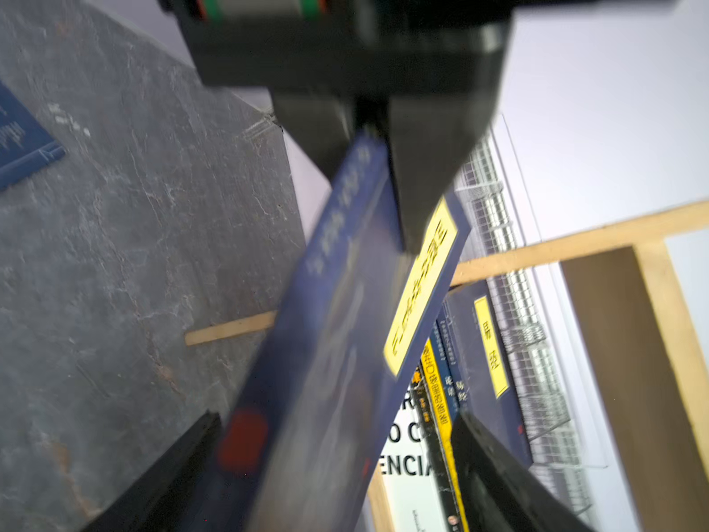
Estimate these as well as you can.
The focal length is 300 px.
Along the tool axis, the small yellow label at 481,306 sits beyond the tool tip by 20cm.
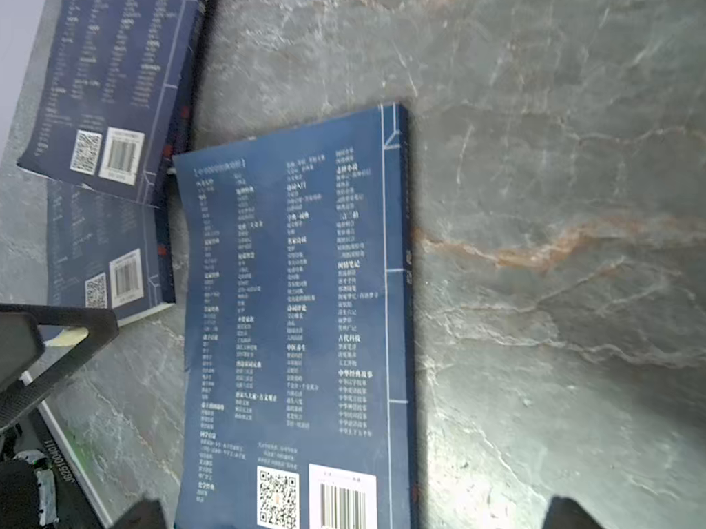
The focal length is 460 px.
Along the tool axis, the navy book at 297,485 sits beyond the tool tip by 8cm.
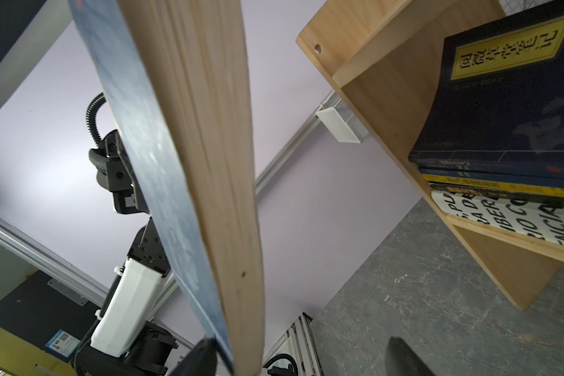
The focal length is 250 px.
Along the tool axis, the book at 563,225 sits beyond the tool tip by 10cm.
